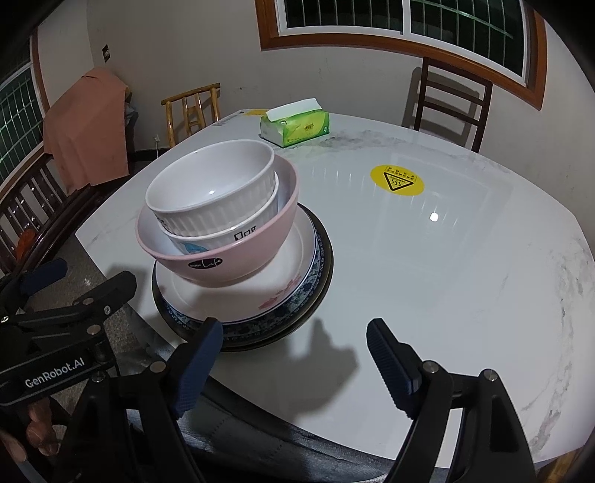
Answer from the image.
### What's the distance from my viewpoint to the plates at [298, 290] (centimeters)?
18.6 cm

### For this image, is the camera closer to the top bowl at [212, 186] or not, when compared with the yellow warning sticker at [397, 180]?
yes

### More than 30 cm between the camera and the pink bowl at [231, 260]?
no

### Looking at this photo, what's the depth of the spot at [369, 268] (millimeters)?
238 mm

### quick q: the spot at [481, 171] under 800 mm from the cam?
yes

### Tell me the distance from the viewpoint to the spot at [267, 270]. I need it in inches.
9.3 in

